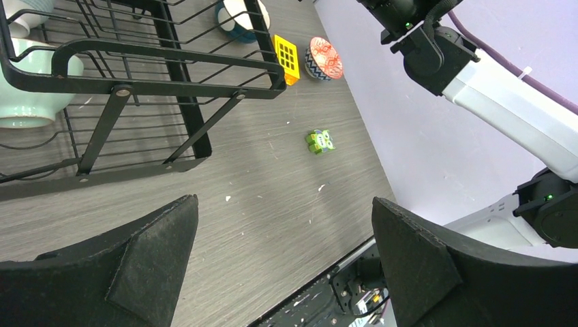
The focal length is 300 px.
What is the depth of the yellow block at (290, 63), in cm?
71.5
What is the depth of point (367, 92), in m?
0.85
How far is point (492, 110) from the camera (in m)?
0.34
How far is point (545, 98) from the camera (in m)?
0.32
